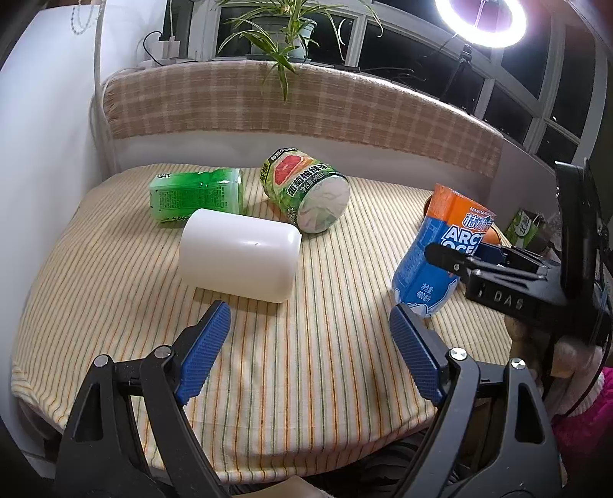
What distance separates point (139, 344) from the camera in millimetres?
156

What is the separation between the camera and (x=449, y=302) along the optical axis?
0.821 feet

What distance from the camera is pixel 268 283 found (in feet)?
0.597

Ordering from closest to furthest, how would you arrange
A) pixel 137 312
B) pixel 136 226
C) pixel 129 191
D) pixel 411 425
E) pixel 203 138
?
pixel 411 425 < pixel 137 312 < pixel 136 226 < pixel 129 191 < pixel 203 138

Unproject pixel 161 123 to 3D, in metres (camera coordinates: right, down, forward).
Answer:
(-0.276, -0.228, 0.342)

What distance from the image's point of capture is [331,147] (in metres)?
0.430

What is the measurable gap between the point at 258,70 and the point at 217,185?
0.762ft

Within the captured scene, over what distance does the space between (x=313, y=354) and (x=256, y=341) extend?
50mm

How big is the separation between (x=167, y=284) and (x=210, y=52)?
109.5 centimetres

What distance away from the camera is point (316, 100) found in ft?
1.187

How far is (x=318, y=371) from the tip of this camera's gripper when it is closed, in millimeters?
85

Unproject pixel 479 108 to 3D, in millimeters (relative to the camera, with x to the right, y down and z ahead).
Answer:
(1089, -854, 1012)

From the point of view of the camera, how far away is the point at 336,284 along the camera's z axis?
24.7cm

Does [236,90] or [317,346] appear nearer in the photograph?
[317,346]

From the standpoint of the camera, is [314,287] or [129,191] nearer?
[314,287]

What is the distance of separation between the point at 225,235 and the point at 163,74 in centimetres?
36.4

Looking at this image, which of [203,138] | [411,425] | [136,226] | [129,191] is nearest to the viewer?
[411,425]

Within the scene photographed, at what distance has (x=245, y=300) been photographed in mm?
215

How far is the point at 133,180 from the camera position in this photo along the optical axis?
33.7cm

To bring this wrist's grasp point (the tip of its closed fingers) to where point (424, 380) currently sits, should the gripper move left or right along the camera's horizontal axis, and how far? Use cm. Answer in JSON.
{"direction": "right", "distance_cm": 4.3}

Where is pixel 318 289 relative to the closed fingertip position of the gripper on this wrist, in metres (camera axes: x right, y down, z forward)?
(0.012, 0.012, 0.108)

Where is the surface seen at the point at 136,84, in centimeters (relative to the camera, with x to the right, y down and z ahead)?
(-31.4, -29.4, 27.2)

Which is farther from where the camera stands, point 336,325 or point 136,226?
point 136,226

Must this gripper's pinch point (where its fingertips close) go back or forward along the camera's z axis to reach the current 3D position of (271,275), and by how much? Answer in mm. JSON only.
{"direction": "forward", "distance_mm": 49}

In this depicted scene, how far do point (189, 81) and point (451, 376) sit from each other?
47.9 centimetres

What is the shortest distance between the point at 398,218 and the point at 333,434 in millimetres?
323

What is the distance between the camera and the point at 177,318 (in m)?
0.186
